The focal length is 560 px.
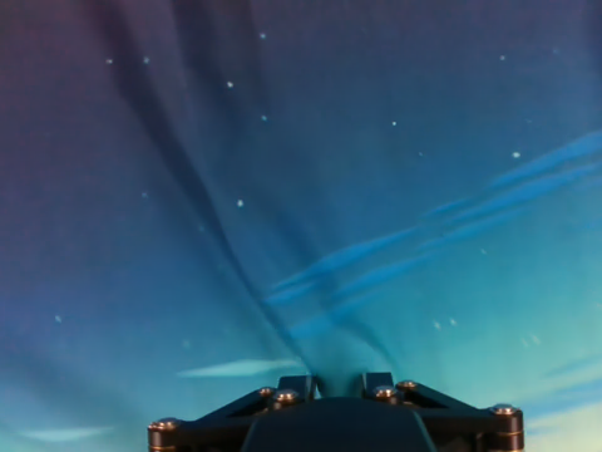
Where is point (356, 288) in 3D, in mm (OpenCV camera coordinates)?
(29, 32, 288)

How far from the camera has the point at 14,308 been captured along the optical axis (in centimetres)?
30.1

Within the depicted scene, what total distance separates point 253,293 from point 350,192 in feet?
0.233

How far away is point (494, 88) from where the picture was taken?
27.8 centimetres

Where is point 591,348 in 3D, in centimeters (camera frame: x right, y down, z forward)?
(14.9, 6.3, 28.1)

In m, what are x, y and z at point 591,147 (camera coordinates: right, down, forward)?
(0.145, -0.039, 0.276)

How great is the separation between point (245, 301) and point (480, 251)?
12.3 centimetres

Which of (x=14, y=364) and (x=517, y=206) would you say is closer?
(x=517, y=206)

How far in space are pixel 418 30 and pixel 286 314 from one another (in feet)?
0.514

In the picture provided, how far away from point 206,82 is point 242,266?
94 millimetres

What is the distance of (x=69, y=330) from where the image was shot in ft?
0.982

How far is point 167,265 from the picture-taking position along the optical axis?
294mm

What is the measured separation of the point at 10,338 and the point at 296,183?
166 millimetres

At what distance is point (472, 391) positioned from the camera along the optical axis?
0.941 feet

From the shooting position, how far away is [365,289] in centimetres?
28.8

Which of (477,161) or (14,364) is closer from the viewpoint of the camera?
(477,161)

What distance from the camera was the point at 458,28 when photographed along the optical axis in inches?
10.93

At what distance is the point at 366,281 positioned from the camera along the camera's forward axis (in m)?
0.287

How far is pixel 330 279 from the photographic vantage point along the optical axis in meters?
0.288

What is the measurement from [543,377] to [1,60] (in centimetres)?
31.6
